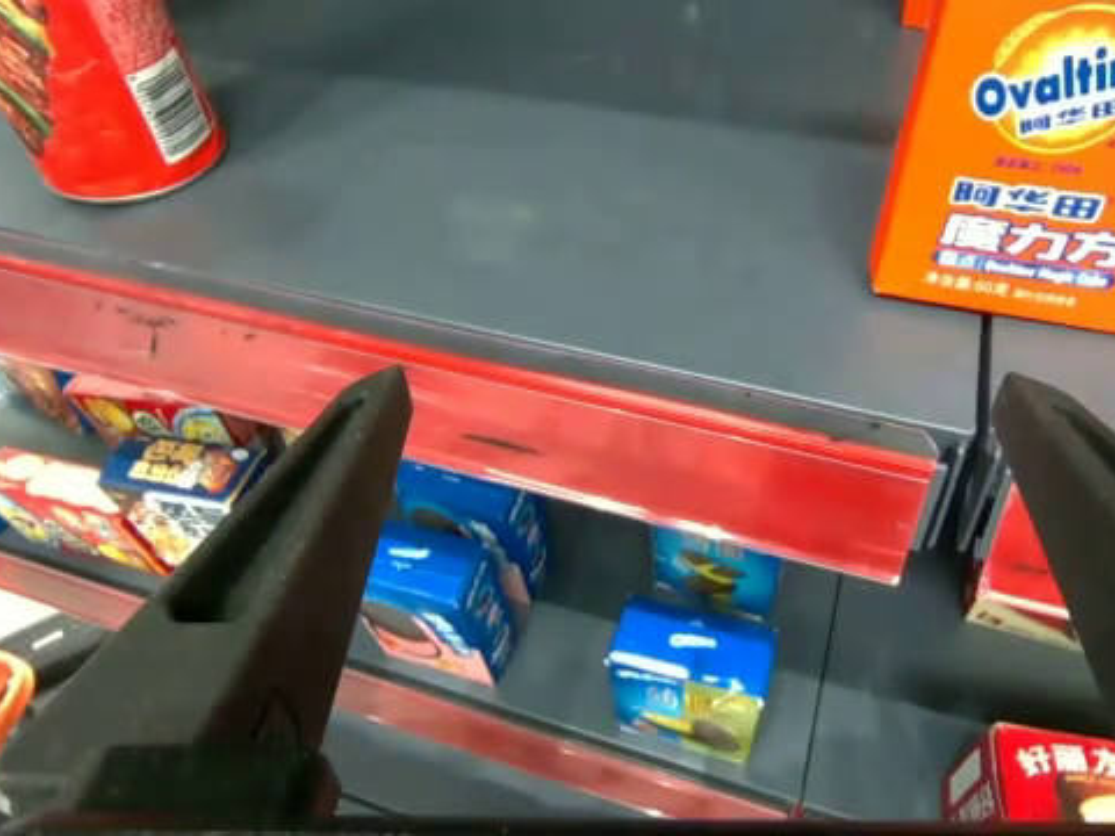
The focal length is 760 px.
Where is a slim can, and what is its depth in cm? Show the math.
Position in the image: (82, 68)
Endpoints: (5, 117), (175, 37)
Size in the image = √((175 − 5)² + (117 − 37)²) = 188 px
True size ≈ 6.5 cm
Distance = focal length × true size ÷ size in the image = 760 × 6.5 ÷ 188 = 26.3 cm
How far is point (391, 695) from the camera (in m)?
0.611
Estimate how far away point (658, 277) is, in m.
0.256
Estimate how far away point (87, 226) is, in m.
0.279
